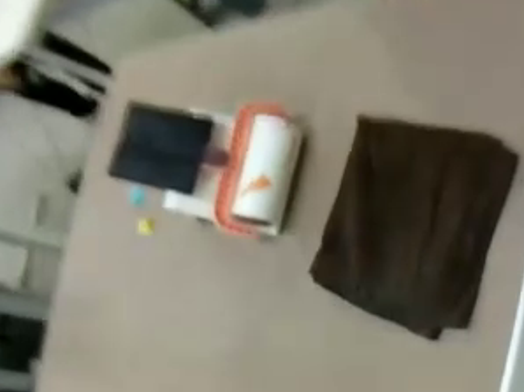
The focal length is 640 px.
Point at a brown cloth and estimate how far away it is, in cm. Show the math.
Position in the image: (422, 190)
Endpoints: (383, 317), (444, 128)
Size in the image = sqrt((444 - 383)^2 + (317 - 128)^2) = 199 px
Real size ≈ 16.6 cm
Distance from the camera = focal length * real size / size in the image = 640 * 16.6 / 199 = 53.4 cm
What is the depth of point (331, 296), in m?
0.581
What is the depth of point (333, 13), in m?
0.666
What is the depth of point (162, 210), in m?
0.794
